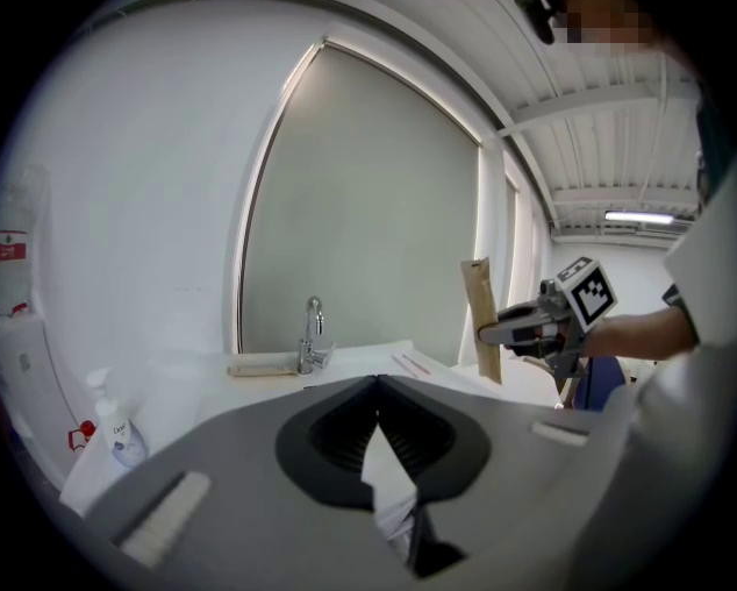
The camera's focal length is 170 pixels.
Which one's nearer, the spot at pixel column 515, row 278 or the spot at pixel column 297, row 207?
the spot at pixel column 297, row 207

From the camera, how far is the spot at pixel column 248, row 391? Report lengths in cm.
38.7 cm

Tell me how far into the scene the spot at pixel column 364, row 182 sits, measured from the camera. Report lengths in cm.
72.8 cm

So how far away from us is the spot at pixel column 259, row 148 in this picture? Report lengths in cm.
46.6 cm

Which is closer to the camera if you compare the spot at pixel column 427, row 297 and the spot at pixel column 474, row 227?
the spot at pixel column 427, row 297

